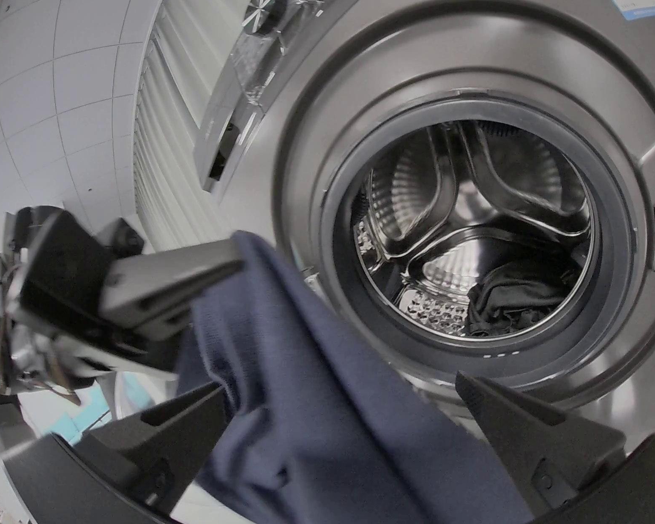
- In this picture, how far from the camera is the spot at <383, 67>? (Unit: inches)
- 5.2 in
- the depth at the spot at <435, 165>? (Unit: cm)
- 38.7 cm
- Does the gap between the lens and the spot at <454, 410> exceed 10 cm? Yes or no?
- Yes
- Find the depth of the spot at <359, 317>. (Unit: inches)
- 11.4 in
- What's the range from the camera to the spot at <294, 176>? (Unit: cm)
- 24.2 cm
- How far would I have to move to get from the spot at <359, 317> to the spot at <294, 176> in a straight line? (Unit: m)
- 0.197 m
